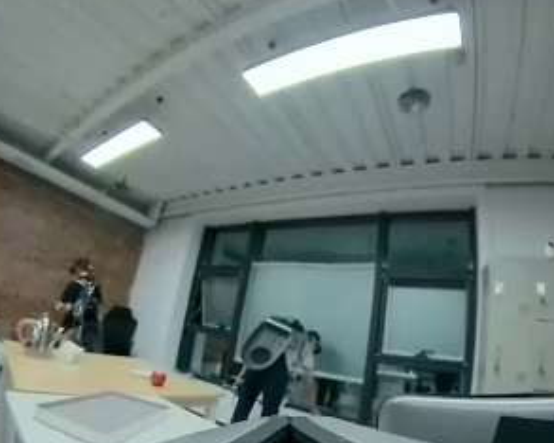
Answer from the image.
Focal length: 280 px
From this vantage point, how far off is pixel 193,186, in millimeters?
Its depth is about 3924 mm.
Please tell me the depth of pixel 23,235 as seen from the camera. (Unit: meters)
The depth is 2.992 m.
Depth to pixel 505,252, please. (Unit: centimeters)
202.9 cm.
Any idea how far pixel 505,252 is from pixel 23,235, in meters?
It's about 5.237 m.
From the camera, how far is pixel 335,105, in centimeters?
Maybe 224.0 cm.
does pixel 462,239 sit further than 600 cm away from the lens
no
